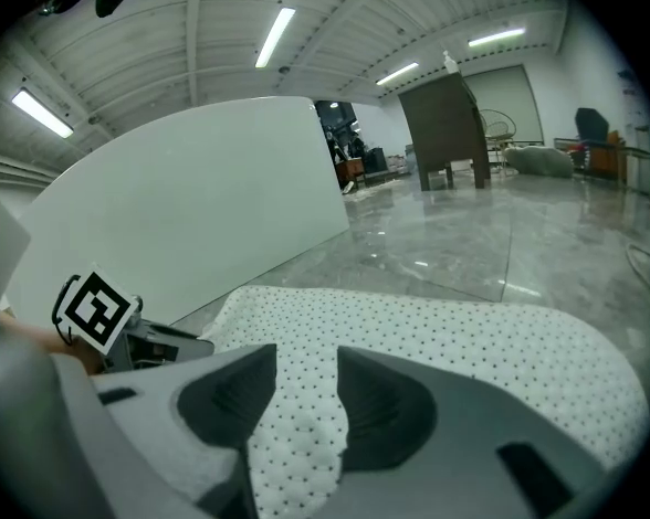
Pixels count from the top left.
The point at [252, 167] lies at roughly 0.445 metres from the camera.
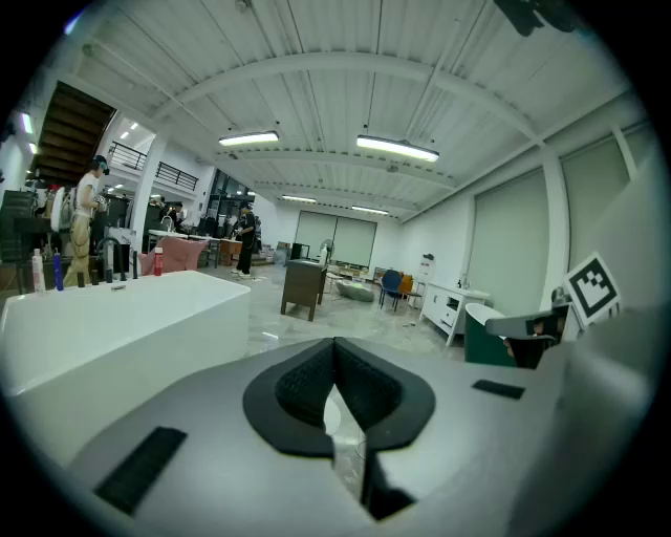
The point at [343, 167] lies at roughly 3.307 metres from the camera.
